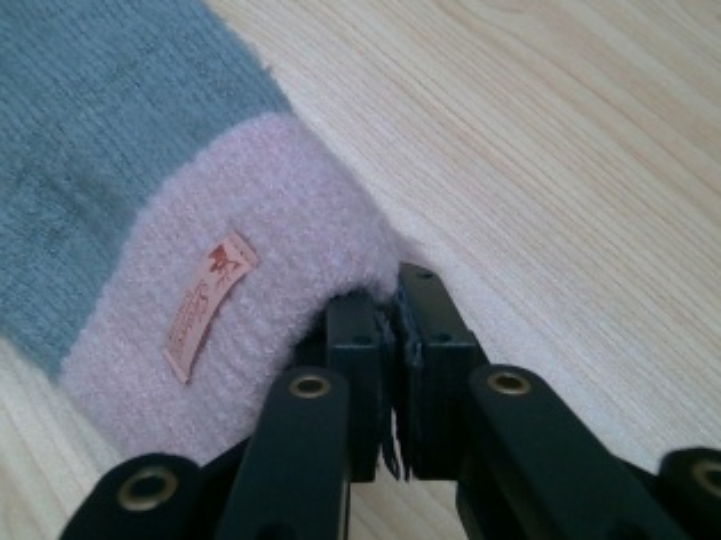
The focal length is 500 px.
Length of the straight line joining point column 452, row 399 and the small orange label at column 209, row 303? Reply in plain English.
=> roughly 4.9 centimeters
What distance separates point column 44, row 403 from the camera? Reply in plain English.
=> Somewhere near 13.5 centimeters.
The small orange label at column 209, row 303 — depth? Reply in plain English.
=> That's 9.5 centimeters.
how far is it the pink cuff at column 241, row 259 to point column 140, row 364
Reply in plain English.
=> It comes to 3.1 centimeters.
